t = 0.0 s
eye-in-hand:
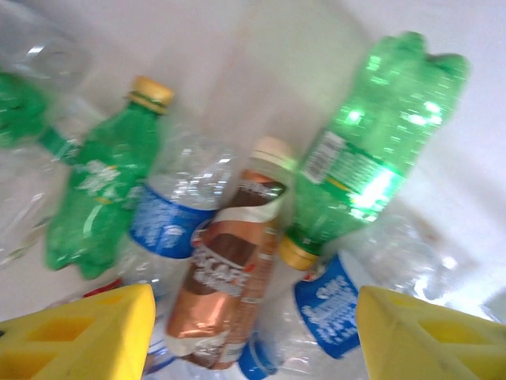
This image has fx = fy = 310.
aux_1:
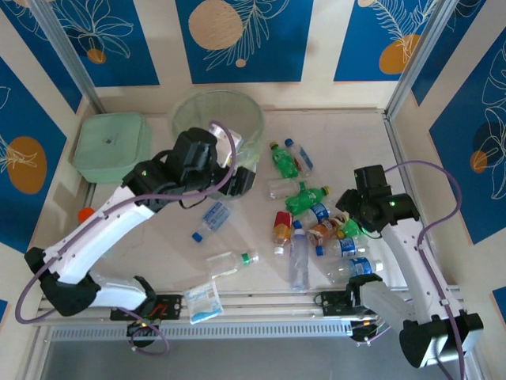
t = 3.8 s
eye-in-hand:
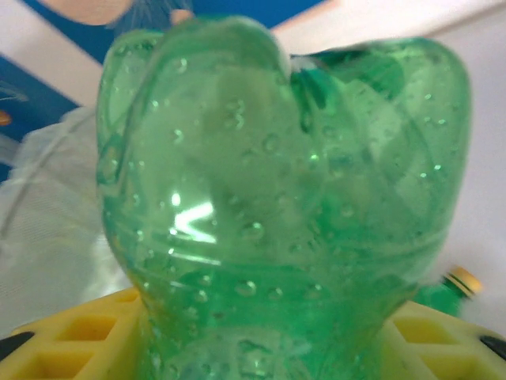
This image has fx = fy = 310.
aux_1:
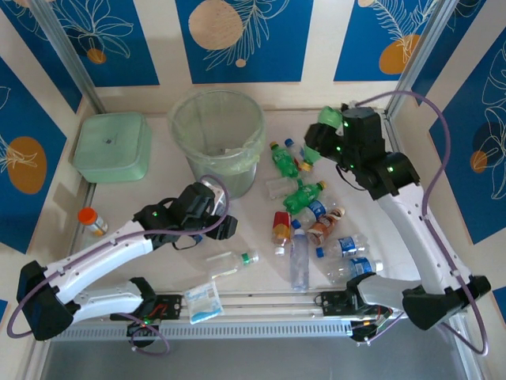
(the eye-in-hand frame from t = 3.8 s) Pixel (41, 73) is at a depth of 0.58m.
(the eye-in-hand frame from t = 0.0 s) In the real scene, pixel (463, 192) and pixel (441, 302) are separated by 0.08m, point to point.
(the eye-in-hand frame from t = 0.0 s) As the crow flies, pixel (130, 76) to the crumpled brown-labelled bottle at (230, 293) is 0.20m.
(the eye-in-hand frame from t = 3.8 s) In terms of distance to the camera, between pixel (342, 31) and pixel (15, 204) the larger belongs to pixel (342, 31).
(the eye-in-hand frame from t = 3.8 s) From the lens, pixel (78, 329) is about 0.07m away.
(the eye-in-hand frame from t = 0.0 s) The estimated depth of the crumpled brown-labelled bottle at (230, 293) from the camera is 0.20m.
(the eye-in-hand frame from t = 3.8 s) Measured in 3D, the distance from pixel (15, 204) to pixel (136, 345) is 0.42m.
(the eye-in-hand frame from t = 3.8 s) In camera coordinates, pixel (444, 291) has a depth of 0.32m.
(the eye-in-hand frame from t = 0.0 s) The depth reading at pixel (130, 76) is 0.27m.
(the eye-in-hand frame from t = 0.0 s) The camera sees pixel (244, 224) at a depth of 0.21m.
